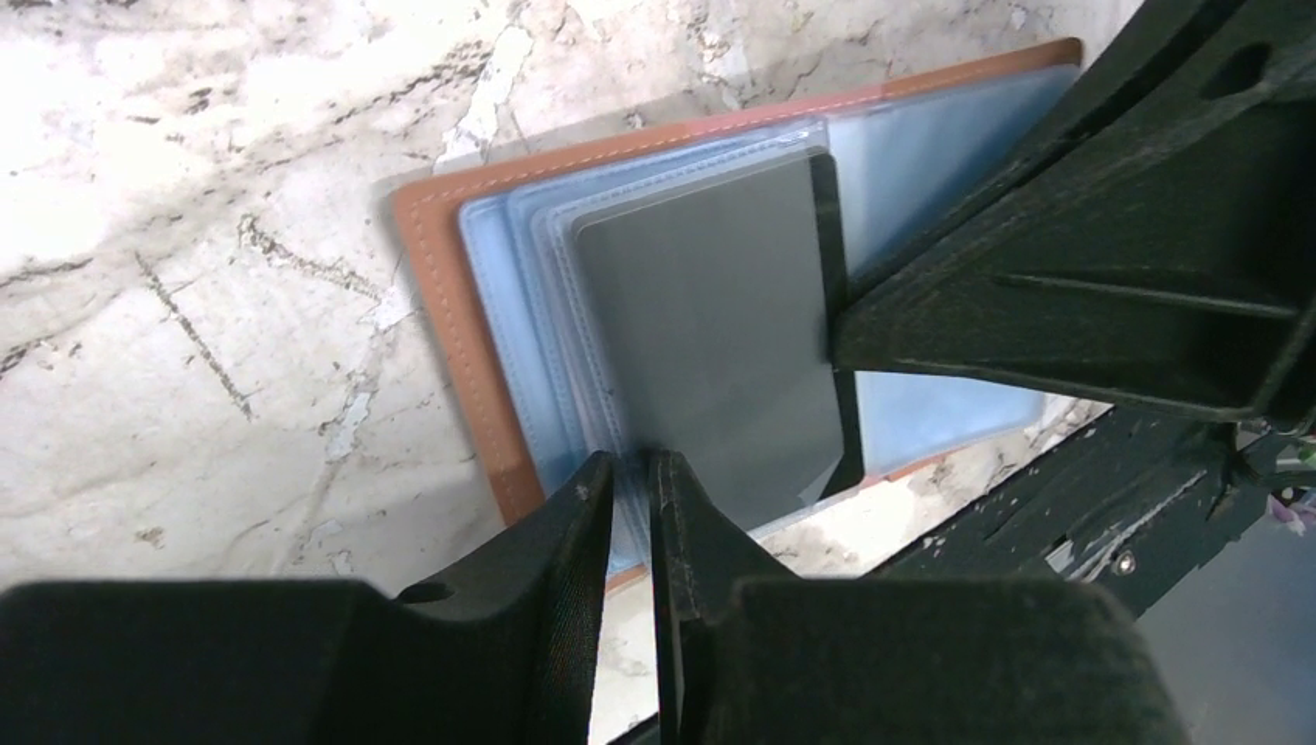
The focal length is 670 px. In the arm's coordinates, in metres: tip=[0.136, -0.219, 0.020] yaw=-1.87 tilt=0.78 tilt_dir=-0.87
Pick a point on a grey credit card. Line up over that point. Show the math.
Grey credit card: at (709, 259)
Where the gripper would land: (629, 463)
Offset right in the image ~ 0.014 m
Offset up in the image ~ 0.045 m
Image right, in the arm's axes = (cos(yaw), sin(yaw)) = (cos(-1.87), sin(-1.87)) = (-0.295, -0.956)
Image up, in the arm's axes = (-sin(yaw), cos(yaw)) = (0.956, -0.295)
Move = offset right * image right + offset up * image up = 0.014 * (-0.295, -0.956) + 0.045 * (0.956, -0.295) = (0.039, -0.027) m
New position = tip + move = (0.136, -0.219) + (0.039, -0.027) = (0.175, -0.246) m
Distance to move = sqrt(0.039**2 + (-0.027)**2) = 0.047 m
Lined up already (within 0.02 m)? 0.047 >= 0.02, so no
